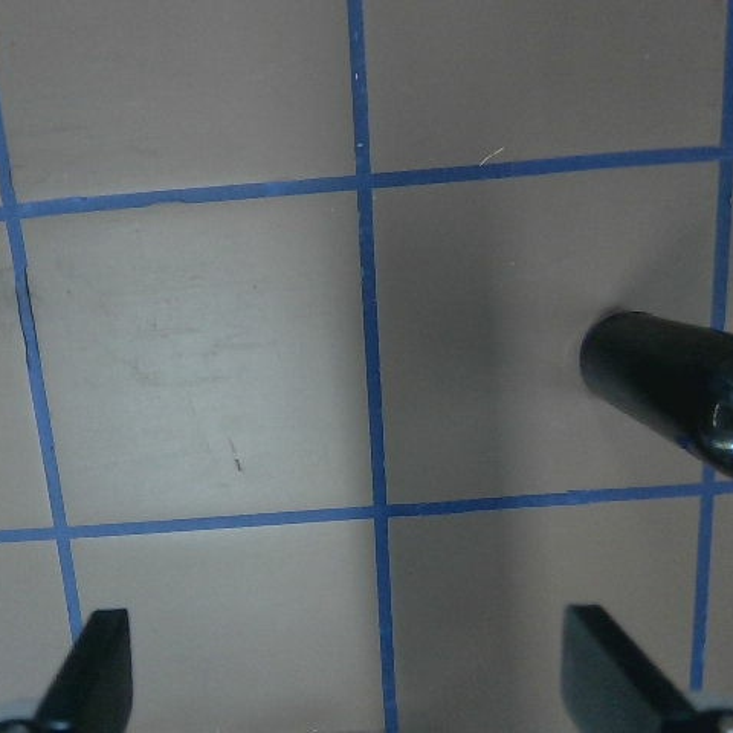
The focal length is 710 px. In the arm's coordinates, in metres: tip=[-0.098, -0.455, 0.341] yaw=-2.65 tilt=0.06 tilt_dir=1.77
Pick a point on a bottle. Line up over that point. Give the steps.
Bottle: at (695, 382)
Where the gripper would land: (315, 365)
Gap right in the picture: about 0.204 m
Gap up in the picture: about 0.005 m (measured in the arm's xy plane; from this camera angle, the point appears below the landing spot)
Picture right, in the arm's axes = (cos(yaw), sin(yaw)) = (cos(-2.65), sin(-2.65)) = (-0.882, -0.472)
Picture up, in the arm's axes = (-sin(yaw), cos(yaw)) = (0.472, -0.882)
Move = gap right * picture right + gap up * picture up = 0.204 * (-0.882, -0.472) + 0.005 * (0.472, -0.882) = (-0.178, -0.101) m
Goal = tip + move = (-0.098, -0.455) + (-0.178, -0.101) = (-0.276, -0.556) m
Length of the move = sqrt((-0.178)^2 + (-0.101)^2) = 0.205 m
Lined up to begin with (within 0.02 m)? 0.205 >= 0.02, so no
